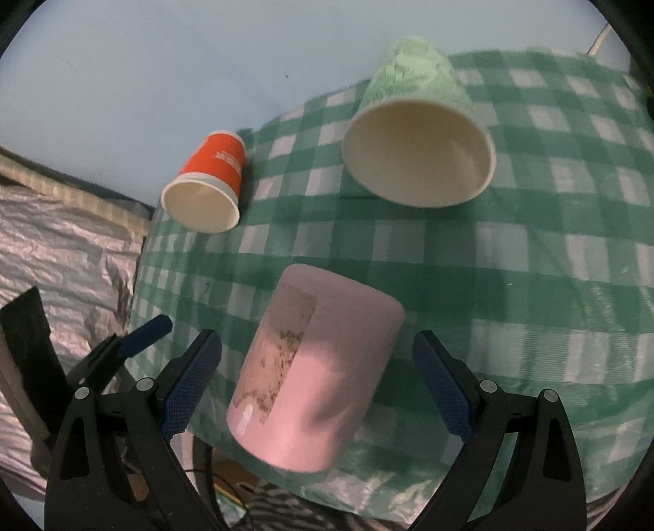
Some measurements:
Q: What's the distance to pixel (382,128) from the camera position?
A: Approximately 11.4 cm.
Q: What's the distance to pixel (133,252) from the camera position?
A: Approximately 54.7 cm.
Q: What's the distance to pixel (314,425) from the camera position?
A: Approximately 9.3 cm.
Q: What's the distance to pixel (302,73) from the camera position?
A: Approximately 22.4 cm.
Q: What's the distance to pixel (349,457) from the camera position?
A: Approximately 13.2 cm.
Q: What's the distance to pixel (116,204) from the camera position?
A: Approximately 47.2 cm.
